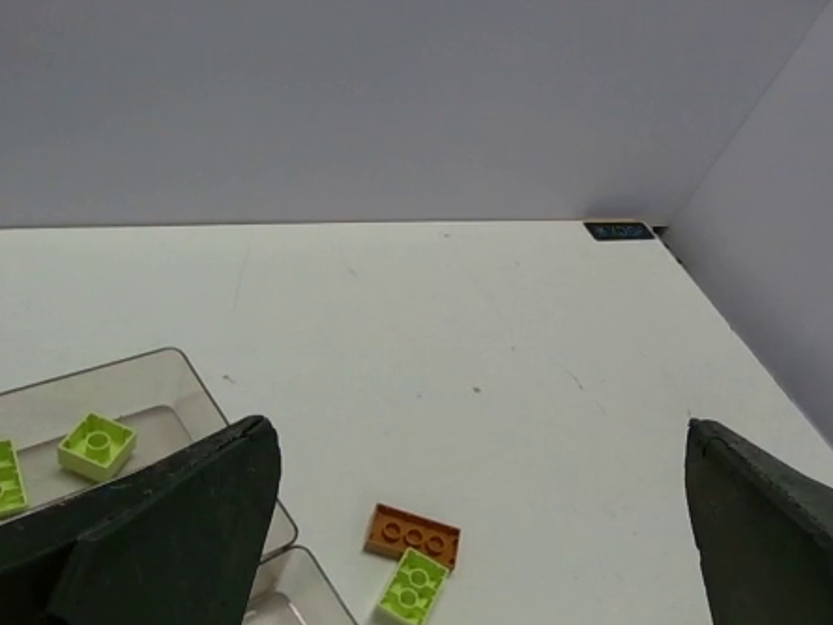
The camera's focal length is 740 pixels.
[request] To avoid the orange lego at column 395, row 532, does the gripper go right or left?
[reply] Right
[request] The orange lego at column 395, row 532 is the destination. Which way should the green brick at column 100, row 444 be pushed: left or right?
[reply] Right
